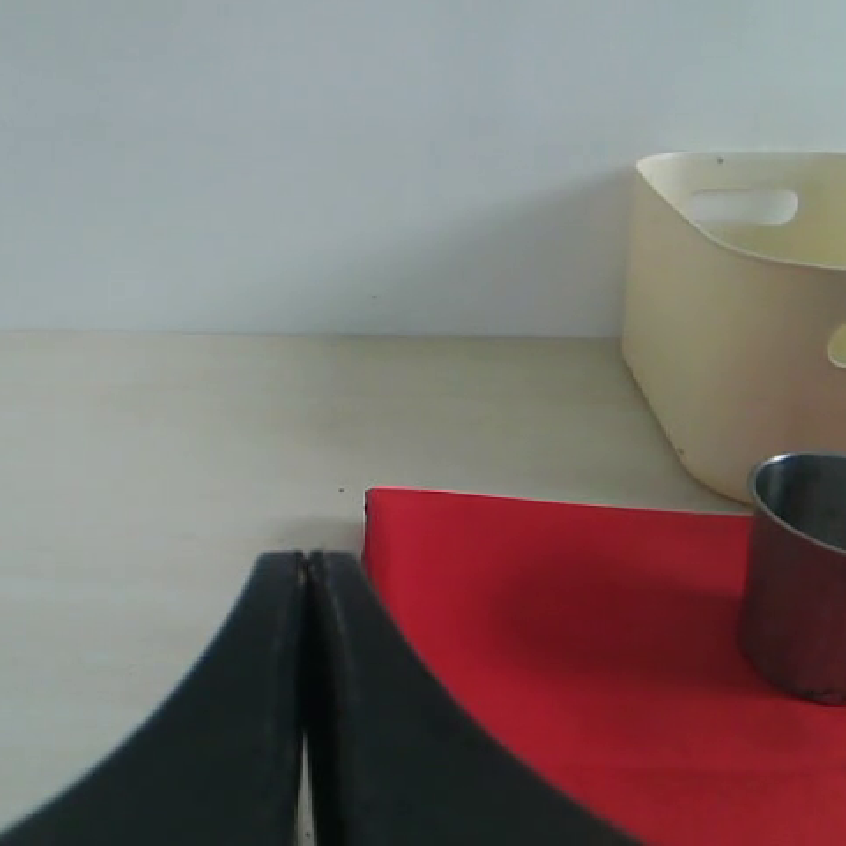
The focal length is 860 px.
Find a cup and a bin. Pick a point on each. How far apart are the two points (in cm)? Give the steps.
Cup: pixel (811, 571), depth: about 33.0 cm
Bin: pixel (751, 318), depth: about 44.3 cm
Offset in the image plane: about 11.0 cm
Depth offset = 44.3 - 33.0 = 11.3 cm
Total distance = sqrt(offset in the image plane^2 + depth offset^2) = sqrt(11.0^2 + 11.3^2) = 15.8 cm
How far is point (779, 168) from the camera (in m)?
0.618
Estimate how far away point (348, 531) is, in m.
0.472
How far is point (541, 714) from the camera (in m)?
0.349
